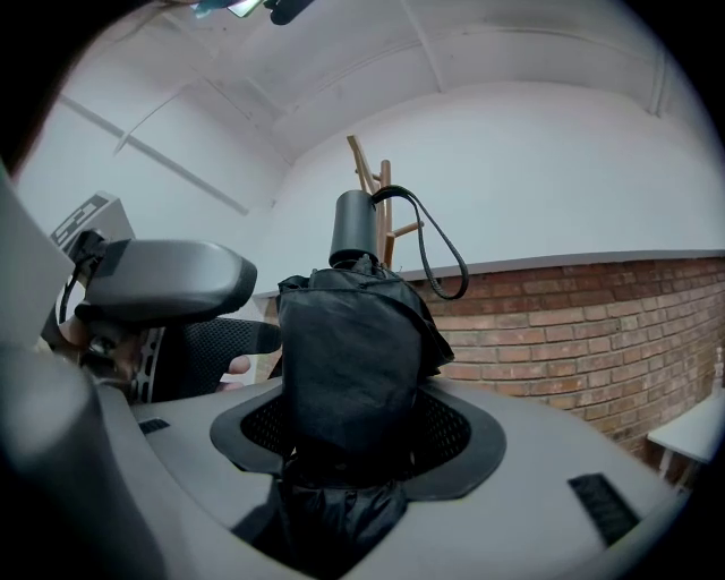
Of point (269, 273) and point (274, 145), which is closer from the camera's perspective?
point (269, 273)

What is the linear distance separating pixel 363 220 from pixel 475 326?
1.993ft

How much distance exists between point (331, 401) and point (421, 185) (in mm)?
846

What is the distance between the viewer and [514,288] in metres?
0.49

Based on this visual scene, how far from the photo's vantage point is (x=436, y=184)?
2.097ft

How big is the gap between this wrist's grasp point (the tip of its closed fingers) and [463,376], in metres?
0.58

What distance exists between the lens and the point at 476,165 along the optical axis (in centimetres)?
56.6

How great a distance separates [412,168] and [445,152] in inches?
7.48

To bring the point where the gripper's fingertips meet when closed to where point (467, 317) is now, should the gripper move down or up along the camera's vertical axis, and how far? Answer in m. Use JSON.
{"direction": "down", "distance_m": 0.052}

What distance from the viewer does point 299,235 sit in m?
1.02

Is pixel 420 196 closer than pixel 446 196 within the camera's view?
No

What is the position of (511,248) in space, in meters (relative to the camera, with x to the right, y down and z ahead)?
(0.464, -0.125, 0.427)

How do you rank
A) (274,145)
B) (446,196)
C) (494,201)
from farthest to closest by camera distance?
(274,145)
(446,196)
(494,201)

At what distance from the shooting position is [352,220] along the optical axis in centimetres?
11.2

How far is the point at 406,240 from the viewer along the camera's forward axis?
62.8 centimetres

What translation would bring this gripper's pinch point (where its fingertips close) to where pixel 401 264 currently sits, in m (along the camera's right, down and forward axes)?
(0.149, -0.141, 0.500)

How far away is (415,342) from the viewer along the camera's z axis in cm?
7.8

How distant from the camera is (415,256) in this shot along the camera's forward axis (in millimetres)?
589

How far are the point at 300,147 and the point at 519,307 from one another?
231.0 cm

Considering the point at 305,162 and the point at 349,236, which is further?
the point at 305,162

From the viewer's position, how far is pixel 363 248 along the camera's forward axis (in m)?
0.11

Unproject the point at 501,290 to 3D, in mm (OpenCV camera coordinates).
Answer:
(503, 7, 521)

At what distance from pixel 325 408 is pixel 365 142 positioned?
152.3cm

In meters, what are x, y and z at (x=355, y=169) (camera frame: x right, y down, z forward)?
(-0.045, -0.769, 0.973)

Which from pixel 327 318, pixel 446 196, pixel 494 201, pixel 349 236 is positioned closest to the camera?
pixel 327 318

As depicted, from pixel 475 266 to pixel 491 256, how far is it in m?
0.06

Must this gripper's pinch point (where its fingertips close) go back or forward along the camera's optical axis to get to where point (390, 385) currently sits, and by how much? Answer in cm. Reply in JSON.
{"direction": "back", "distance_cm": 3.5}
